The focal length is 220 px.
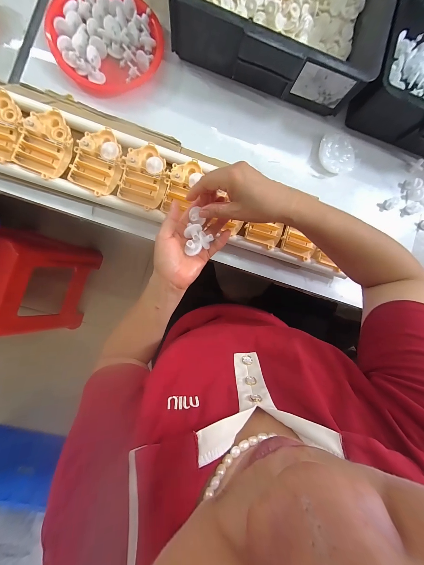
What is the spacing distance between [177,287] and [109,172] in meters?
0.22

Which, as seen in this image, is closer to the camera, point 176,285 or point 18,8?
point 176,285

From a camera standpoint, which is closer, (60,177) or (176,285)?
(176,285)

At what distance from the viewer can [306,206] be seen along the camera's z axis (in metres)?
0.27

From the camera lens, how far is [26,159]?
0.34 m

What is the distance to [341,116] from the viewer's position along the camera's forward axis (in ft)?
1.48

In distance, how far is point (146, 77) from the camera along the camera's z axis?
0.39m

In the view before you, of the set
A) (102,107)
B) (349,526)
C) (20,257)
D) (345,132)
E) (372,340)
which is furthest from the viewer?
(20,257)

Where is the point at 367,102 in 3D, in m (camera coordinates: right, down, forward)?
(0.271, -0.315, 0.389)

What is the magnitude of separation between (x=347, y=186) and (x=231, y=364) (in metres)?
0.43

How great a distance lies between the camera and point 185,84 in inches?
16.00

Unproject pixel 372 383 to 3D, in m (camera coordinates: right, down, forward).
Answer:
(0.160, 0.101, 0.223)

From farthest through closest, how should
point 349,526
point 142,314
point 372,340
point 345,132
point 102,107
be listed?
point 345,132
point 102,107
point 142,314
point 372,340
point 349,526

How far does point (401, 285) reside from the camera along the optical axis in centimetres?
29.3

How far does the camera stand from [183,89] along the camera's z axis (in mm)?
406

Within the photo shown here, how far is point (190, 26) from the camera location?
0.33 metres

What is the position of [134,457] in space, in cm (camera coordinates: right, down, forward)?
(-6.3, 14.3, 18.2)

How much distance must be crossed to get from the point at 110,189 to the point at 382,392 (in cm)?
44.0

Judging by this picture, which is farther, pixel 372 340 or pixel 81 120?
pixel 81 120

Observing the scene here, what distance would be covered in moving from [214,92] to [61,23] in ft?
0.85

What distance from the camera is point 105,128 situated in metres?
0.36

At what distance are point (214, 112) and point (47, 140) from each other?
0.28 m

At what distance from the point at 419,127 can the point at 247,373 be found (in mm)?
537
